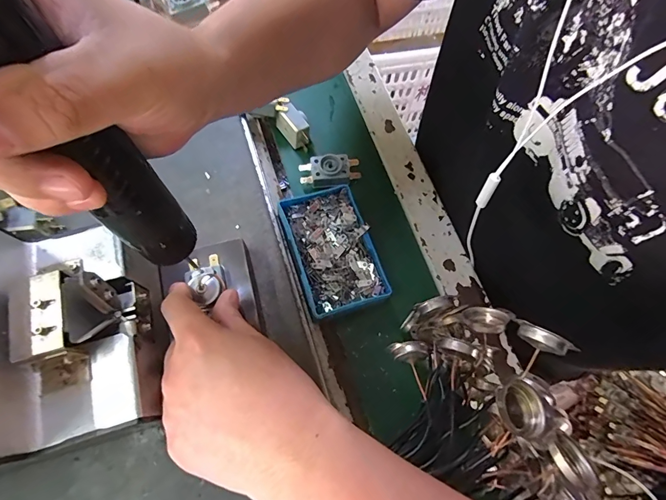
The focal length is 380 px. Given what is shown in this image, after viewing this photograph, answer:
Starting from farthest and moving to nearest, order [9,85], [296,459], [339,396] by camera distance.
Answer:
[339,396] → [296,459] → [9,85]

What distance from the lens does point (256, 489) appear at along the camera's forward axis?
0.178 meters

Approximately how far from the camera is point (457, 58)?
0.315 m

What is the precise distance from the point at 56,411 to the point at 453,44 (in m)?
0.370

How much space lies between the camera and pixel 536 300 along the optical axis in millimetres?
322

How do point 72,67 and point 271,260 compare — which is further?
point 271,260

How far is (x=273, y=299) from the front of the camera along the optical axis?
12.33 inches

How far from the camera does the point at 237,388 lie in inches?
7.67

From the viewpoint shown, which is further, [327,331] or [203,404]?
[327,331]

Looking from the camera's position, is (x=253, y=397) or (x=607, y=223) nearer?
(x=253, y=397)

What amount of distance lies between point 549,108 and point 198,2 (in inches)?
13.10

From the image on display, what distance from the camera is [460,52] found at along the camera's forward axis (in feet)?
1.016

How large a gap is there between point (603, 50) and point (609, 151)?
2.16 inches

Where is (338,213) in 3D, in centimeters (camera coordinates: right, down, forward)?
(0.5, -3.5, 35.8)

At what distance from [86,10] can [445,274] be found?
0.313 metres

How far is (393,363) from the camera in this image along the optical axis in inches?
13.06

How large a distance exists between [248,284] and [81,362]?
11.6 cm

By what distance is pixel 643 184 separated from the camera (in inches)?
7.86

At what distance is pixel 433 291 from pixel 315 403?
0.635 ft

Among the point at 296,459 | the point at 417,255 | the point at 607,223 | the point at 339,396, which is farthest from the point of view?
the point at 417,255

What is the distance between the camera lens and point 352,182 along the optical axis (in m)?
0.392

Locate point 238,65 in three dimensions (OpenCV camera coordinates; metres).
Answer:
(-0.047, -0.093, 0.192)

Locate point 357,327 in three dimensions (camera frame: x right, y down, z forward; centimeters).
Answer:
(2.2, 6.9, 34.2)
